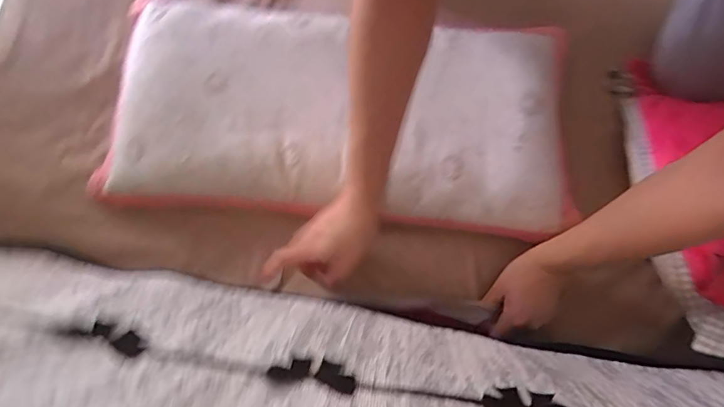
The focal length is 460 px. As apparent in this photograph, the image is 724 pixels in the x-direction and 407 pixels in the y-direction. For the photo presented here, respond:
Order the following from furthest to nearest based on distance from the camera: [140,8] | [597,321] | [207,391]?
1. [140,8]
2. [597,321]
3. [207,391]

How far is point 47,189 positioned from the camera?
0.628 m

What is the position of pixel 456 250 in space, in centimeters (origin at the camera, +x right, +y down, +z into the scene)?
(11.9, 5.9, 58.1)

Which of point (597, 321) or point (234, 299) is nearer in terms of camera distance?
point (234, 299)

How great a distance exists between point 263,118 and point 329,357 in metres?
0.330

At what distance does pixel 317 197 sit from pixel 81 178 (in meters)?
0.342

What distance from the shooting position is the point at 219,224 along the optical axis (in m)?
0.584

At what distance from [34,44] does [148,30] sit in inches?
7.99

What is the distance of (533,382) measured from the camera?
1.216ft

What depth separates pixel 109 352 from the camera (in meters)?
0.324

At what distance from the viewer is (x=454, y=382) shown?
0.348 m

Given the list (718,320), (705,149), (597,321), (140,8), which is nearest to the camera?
(705,149)

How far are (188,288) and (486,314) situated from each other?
0.346 meters

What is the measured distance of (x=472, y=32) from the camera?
60.9cm

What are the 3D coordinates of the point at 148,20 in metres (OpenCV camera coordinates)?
(-0.292, -0.251, 0.623)

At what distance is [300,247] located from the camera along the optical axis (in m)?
0.512

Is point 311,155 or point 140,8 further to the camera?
point 140,8

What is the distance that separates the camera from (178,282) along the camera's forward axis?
0.466 meters

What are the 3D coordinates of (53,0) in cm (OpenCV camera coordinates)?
(-46.4, -30.6, 68.3)

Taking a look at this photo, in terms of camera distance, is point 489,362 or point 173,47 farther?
point 173,47

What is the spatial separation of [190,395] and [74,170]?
48.7 cm

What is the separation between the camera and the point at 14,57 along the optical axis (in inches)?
26.24

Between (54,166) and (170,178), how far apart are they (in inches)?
7.90
